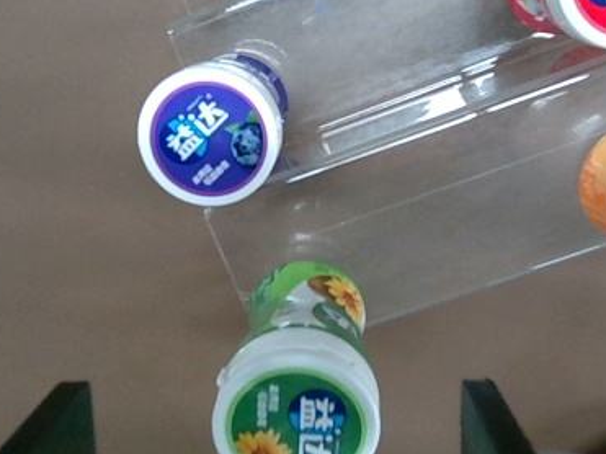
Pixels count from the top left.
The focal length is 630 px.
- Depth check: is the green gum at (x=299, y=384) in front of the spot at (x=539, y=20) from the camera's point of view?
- Yes.
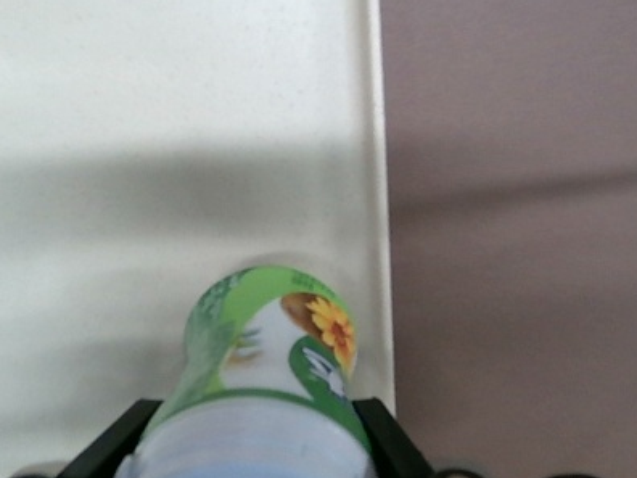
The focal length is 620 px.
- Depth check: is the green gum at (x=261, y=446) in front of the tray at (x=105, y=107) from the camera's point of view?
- Yes.
